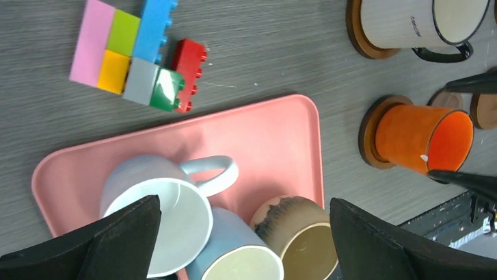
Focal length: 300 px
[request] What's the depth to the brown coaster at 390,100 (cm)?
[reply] 40.8 centimeters
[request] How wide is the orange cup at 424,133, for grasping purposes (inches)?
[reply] 3.3 inches
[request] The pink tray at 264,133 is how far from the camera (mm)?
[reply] 349 millimeters
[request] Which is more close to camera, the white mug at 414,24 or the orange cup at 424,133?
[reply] the white mug
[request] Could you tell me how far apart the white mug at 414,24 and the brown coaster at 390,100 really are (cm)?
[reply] 13.1 centimeters
